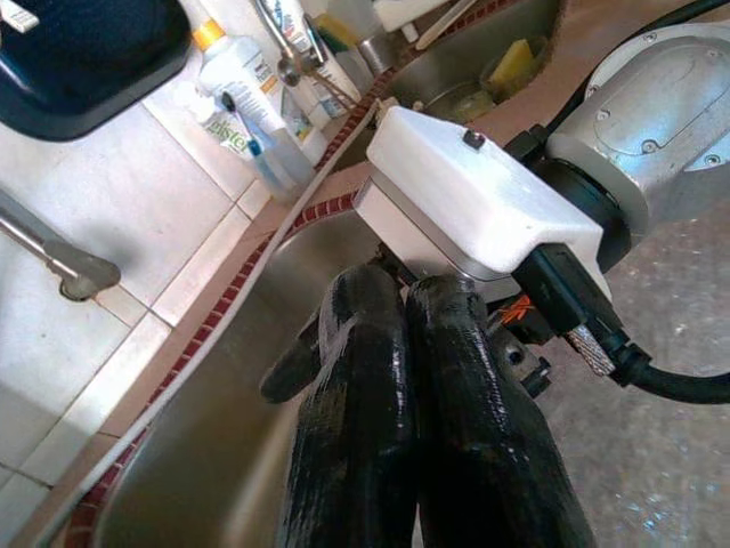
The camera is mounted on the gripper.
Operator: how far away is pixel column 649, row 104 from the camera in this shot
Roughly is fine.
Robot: about 6 inches
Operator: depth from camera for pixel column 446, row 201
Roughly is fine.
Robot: about 4 inches
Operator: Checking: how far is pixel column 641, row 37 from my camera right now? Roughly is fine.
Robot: about 6 inches
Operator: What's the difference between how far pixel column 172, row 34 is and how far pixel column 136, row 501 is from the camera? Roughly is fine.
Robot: about 6 inches
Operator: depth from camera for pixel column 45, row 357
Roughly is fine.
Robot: about 17 inches
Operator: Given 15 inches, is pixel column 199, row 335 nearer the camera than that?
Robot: nope
